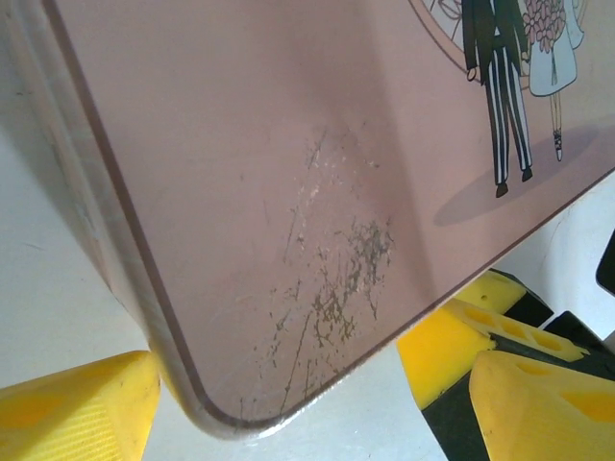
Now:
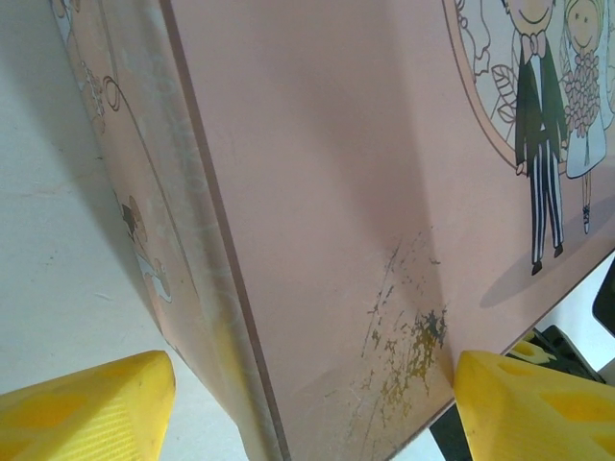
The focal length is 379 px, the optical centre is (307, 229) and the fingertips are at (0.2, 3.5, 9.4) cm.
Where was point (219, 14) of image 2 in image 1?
out of view
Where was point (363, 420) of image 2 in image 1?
[292, 336]
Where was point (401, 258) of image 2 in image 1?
[327, 154]
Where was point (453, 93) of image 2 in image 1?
out of view
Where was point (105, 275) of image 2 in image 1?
[35, 220]
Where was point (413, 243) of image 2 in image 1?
[342, 138]
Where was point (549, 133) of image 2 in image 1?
[505, 39]
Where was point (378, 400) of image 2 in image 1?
[309, 315]
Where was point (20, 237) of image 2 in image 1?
out of view
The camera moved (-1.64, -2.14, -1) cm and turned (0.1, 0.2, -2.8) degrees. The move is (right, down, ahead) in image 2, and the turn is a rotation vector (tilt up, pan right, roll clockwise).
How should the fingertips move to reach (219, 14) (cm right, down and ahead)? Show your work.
Same point in image 1: out of view, so can't triangulate
Depth ≈ 5.6 cm
Right of the camera = (x - centre x) * depth / focal length = (219 - 307) * 5.6 / 379 = -1.3 cm
Down from the camera = (y - centre y) * depth / focal length = (14 - 229) * 5.6 / 379 = -3.2 cm
From the fingertips = (right, down, depth) - fingertips = (-1.3, -3.2, 5.6) - (0.2, 3.5, 9.4) = (-1.5, -6.7, -3.8) cm
Would the fingertips close on that exact spot? no
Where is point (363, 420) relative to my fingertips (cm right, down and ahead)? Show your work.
Same point in image 1: (292, 336)
Lens distortion: small
With the camera's turn undone = (292, 336) rotated by (-0.1, -0.2, 2.8) degrees = (285, 336)
Shift in y = 336 - 420 = -84 px
Pixels from centre = 336 - 229 = 107 px
Depth = (focal length * move down - pixels from centre * move ahead) / shift = (379 * (-2.14) - 107 * (-1)) / (-84) = (-811.06 - (-107)) / (-84) = -704.06 / (-84) = 8.4 cm
Right of the camera = (x - centre x) * depth / focal length = (363 - 307) * 8.4 / 379 = 1.2 cm
Down from the camera = (y - centre y) * depth / focal length = (420 - 229) * 8.4 / 379 = 4.2 cm
From the fingertips = (right, down, depth) - fingertips = (1.2, 4.2, 8.4) - (0.2, 3.5, 9.4) = (1.0, 0.7, -1.0) cm
Would the fingertips close on that exact spot? yes
